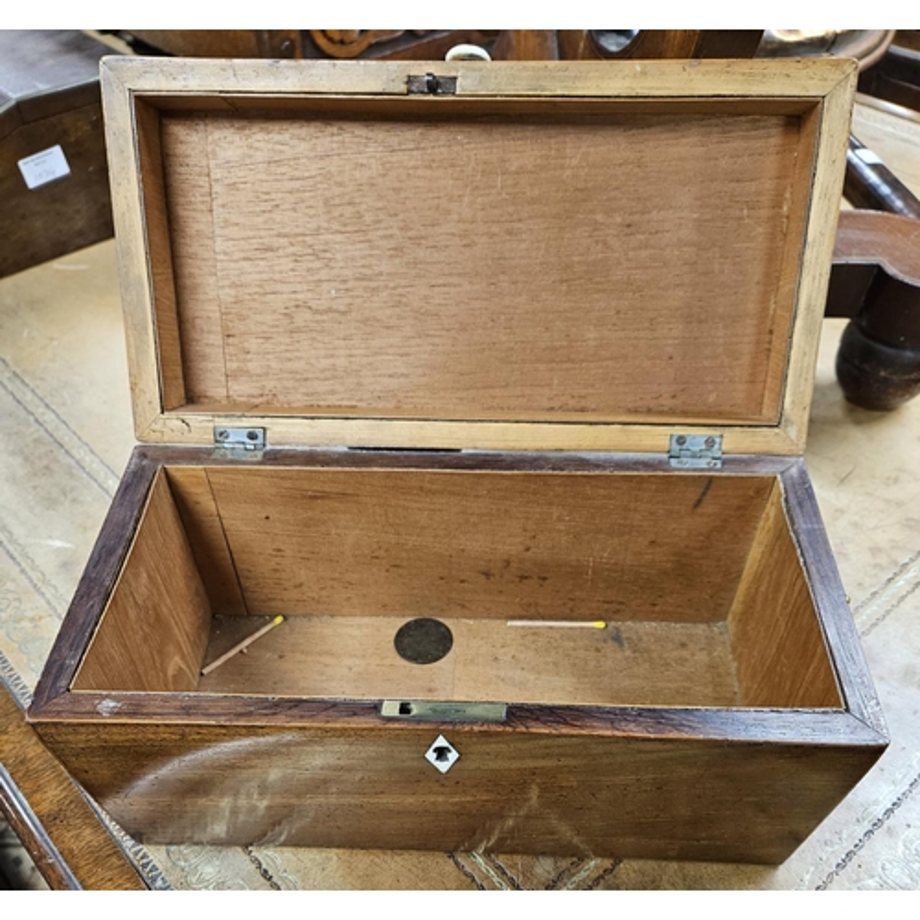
Width across the wooden tea caddy, please. I need it in centimetres. Leave out the unit.
Answer: 34.4
Roughly how long would you say the open hinged lid is? I need it in centimetres. Leave out the unit.
Answer: 31.2
